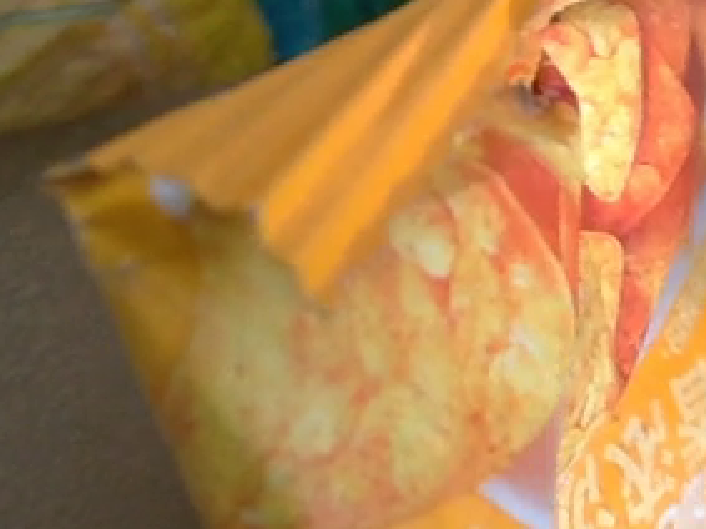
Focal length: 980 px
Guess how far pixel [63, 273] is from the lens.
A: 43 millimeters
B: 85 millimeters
B: 85 millimeters
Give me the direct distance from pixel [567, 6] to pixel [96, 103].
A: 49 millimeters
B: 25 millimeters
A: 49 millimeters
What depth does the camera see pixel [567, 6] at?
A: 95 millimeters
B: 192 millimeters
A: 95 millimeters
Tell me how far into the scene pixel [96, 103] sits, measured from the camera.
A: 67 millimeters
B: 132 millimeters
A: 67 millimeters
